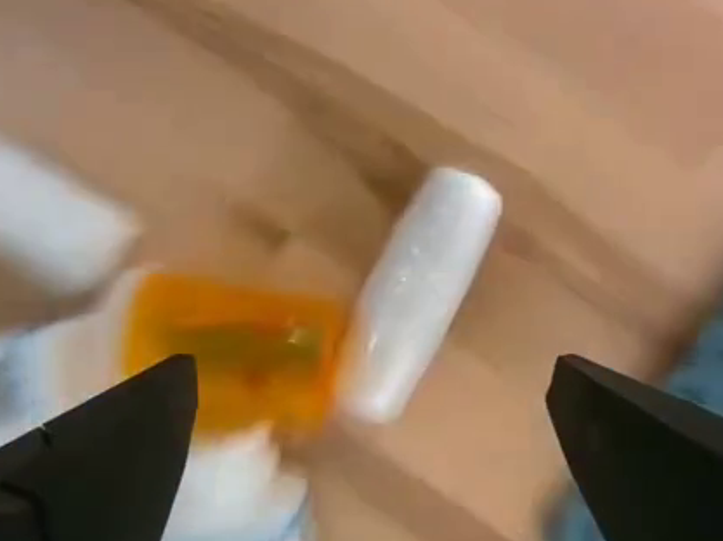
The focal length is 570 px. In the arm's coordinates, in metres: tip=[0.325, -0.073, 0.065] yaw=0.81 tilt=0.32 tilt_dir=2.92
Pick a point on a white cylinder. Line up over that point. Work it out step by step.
White cylinder: pixel (418, 281)
Going straight down, the gripper lands at: (407, 323)
Offset right in the picture ≈ 0.005 m
Offset up in the picture ≈ 0.017 m
Picture right, in the arm's axes = (cos(yaw), sin(yaw)) = (cos(0.81), sin(0.81)) = (0.689, 0.724)
Picture up, in the arm's axes = (-sin(yaw), cos(yaw)) = (-0.724, 0.689)
Move = offset right * picture right + offset up * picture up = 0.005 * (0.689, 0.724) + 0.017 * (-0.724, 0.689) = (-0.009, 0.015) m
New position = tip + move = (0.325, -0.073) + (-0.009, 0.015) = (0.316, -0.058) m
Distance to move = sqrt((-0.009)^2 + 0.015^2) = 0.017 m
Lined up before the move (within 0.02 m)? 0.017 < 0.02, so yes
